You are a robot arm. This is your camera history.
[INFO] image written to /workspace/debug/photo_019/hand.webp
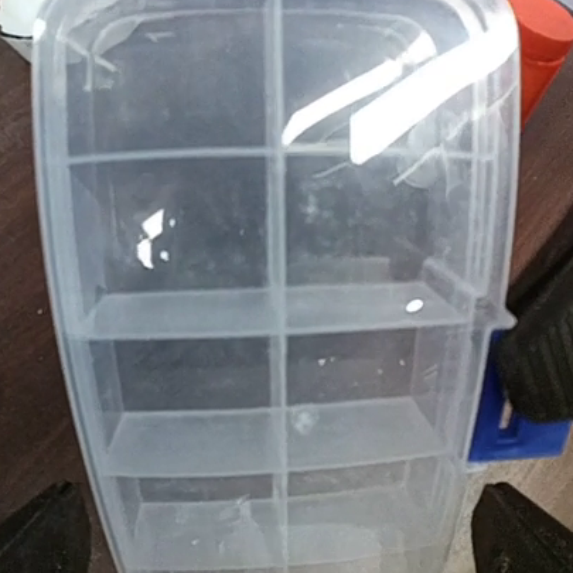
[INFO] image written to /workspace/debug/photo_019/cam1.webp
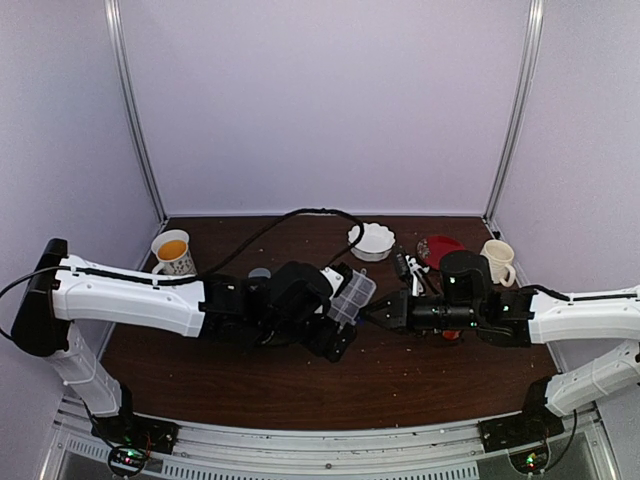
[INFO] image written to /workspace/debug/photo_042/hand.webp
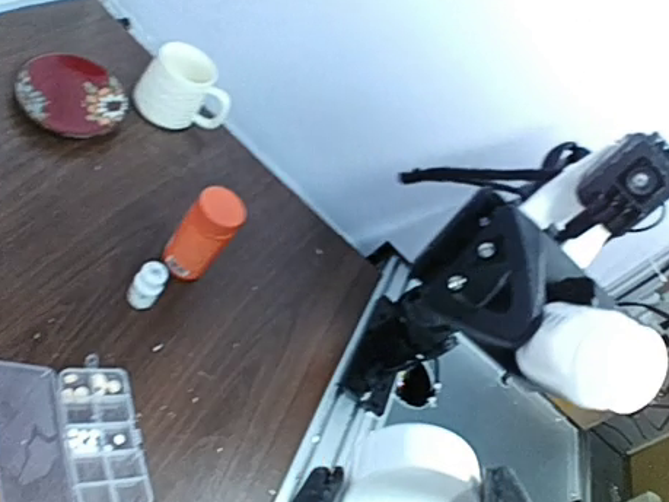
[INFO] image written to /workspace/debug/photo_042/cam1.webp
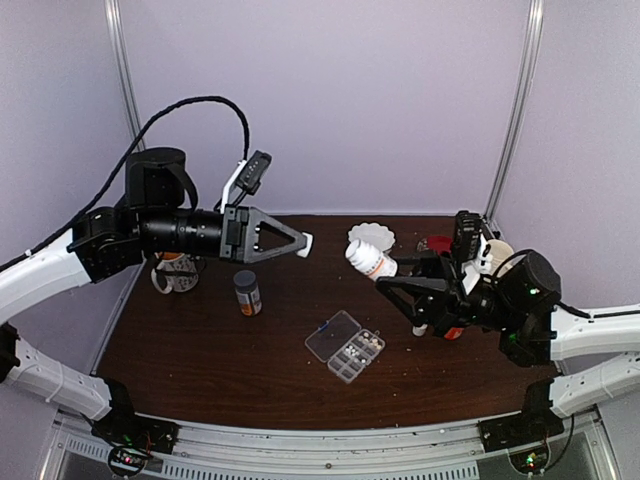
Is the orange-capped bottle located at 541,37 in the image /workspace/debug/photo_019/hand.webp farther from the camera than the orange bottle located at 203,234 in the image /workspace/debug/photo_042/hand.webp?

No

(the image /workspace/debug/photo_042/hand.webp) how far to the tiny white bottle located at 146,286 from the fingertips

42.2 cm

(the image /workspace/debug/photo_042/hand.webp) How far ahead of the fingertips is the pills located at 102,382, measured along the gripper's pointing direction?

21.9 cm

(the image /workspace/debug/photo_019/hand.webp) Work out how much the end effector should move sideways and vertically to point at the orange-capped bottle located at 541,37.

Right: 14.5 cm, up: 11.6 cm

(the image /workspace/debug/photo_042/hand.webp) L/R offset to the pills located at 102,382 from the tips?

Left: 27.5 cm

